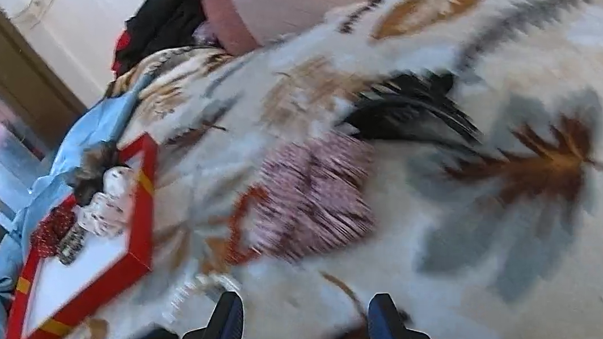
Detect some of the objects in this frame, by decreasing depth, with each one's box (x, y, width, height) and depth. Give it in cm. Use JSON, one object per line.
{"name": "red scrunchie", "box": [31, 204, 45, 53], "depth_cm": 39.3}
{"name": "orange hair tie", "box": [225, 184, 43, 82], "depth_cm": 24.6}
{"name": "white beaded bracelet", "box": [163, 273, 78, 51], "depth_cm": 24.2}
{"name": "black hair claw clip", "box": [342, 72, 137, 81], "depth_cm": 21.4}
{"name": "pink scrunchie", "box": [252, 132, 122, 128], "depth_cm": 20.6}

